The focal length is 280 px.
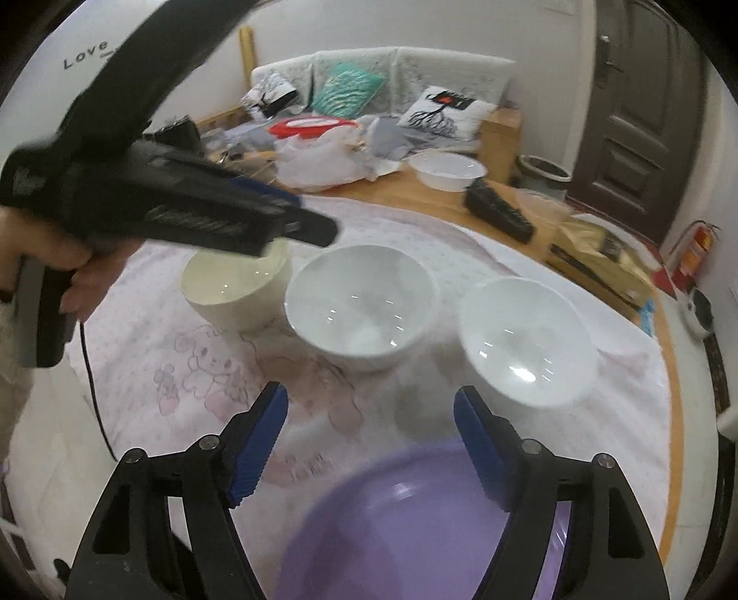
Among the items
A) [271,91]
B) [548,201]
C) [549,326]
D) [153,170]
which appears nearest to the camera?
[153,170]

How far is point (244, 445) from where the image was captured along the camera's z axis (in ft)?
0.247

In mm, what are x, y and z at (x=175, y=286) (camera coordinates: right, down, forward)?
(-262, -38, 323)

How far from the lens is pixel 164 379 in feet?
0.765

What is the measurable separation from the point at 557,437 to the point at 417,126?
4.510 feet

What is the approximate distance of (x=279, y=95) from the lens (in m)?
1.436

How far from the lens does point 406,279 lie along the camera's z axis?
0.245 m

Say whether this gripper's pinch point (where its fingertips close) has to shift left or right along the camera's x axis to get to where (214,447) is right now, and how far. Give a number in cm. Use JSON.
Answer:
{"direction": "left", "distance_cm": 4.8}

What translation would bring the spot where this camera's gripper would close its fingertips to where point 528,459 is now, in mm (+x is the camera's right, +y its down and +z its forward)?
(47, 7, -63)

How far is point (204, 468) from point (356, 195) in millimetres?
457

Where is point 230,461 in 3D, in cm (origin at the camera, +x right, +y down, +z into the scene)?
(-4.0, 4.3, 6.8)

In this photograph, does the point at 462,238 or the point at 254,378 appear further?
the point at 462,238

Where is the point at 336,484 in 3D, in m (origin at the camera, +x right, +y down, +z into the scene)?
(-0.023, 0.122, 0.177)

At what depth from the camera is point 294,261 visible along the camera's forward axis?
33.9 cm

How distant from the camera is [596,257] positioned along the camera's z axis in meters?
0.258

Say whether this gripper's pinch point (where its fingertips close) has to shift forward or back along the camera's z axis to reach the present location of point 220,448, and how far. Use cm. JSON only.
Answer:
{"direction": "back", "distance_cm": 5.8}

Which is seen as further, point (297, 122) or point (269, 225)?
point (297, 122)

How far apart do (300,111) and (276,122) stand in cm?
20.5

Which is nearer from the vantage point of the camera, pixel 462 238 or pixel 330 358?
pixel 330 358

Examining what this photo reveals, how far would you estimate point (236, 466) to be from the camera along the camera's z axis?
0.067 meters

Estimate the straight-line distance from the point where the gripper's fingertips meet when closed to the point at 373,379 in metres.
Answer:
0.102

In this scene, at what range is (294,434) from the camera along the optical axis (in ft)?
0.651

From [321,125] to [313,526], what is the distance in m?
0.541

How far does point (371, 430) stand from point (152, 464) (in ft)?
0.540

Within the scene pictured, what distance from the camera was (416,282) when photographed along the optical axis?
235 mm

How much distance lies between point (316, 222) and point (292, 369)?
0.141 m

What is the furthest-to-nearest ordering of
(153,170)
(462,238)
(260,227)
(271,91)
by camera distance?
(271,91) → (462,238) → (260,227) → (153,170)
